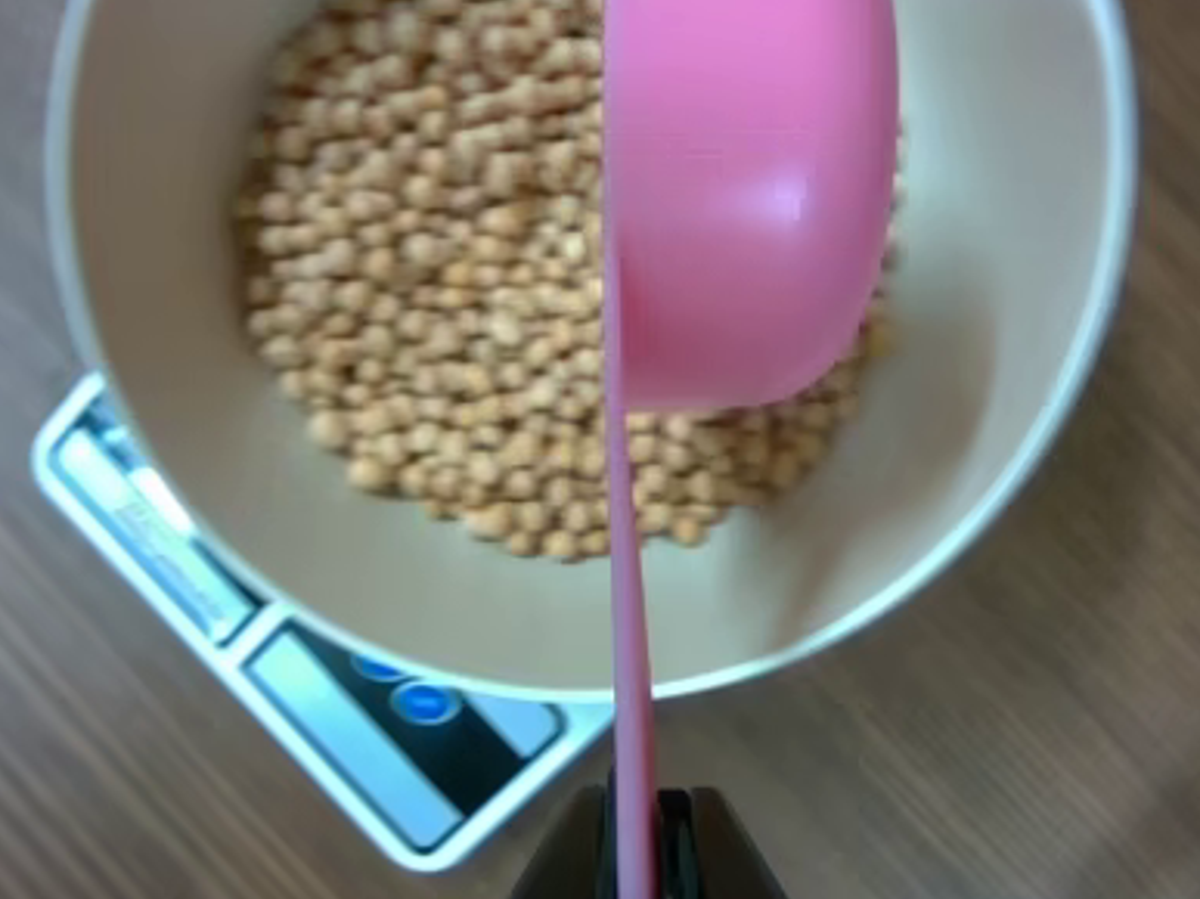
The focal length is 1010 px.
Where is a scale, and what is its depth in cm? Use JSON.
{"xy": [423, 751], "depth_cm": 24.7}
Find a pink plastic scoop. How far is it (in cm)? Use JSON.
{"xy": [755, 113], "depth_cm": 12.2}
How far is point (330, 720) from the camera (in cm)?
25.0
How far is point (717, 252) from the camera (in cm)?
12.5
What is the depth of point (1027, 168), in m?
0.169
